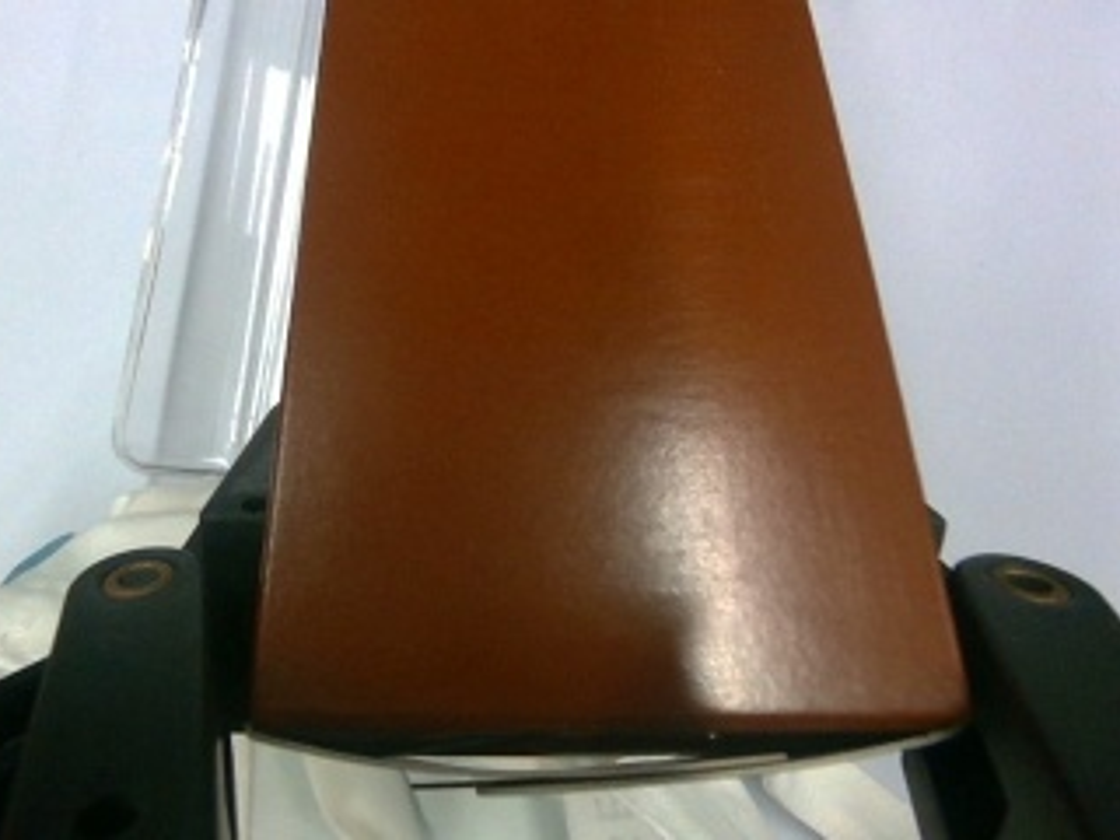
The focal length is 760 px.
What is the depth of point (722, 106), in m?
0.09
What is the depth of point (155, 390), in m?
0.28
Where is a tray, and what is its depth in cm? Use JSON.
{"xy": [190, 264], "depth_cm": 29.0}
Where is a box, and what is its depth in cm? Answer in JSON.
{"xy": [600, 369], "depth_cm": 7.7}
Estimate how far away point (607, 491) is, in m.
0.07
